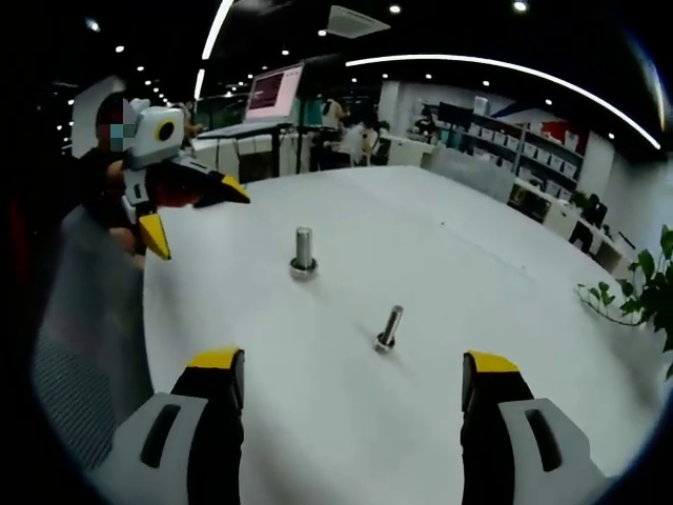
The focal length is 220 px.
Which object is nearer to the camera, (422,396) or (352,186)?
(422,396)

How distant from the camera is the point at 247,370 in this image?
0.17 meters

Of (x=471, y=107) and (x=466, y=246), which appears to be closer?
(x=466, y=246)

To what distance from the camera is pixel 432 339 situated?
0.22 m

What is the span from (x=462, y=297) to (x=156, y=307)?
41.6 cm

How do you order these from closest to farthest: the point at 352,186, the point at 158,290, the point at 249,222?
the point at 158,290 → the point at 249,222 → the point at 352,186

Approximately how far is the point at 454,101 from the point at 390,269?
4.74 m

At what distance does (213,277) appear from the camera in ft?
0.88

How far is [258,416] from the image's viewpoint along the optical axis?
0.14 metres

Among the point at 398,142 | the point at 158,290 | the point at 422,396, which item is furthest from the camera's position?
the point at 398,142

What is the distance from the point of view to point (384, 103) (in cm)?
405.6

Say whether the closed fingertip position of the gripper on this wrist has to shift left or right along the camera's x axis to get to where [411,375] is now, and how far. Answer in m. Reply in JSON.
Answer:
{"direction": "right", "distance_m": 0.060}

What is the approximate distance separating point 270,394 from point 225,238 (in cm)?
28.2

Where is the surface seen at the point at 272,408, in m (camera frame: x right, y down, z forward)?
(-0.060, 0.126, 0.148)

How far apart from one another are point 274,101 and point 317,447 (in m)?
0.94

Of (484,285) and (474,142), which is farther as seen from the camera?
(474,142)

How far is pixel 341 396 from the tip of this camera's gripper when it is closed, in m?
0.07

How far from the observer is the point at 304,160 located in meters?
2.31

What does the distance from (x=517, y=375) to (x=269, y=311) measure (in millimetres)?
234

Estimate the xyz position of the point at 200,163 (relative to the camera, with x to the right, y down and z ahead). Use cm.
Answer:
(-19.3, -12.5, 23.4)

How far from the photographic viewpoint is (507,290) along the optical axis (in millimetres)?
300

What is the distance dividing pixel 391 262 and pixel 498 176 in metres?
0.87

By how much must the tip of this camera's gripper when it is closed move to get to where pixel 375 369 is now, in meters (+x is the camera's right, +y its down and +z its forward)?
(0.025, 0.044, 0.065)

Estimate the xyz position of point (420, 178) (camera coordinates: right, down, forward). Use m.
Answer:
(0.313, -0.328, 0.853)

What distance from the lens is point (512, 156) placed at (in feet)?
9.58

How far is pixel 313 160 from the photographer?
2.36 metres

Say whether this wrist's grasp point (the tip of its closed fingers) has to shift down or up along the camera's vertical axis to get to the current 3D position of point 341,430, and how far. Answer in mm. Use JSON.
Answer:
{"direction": "down", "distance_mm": 76}
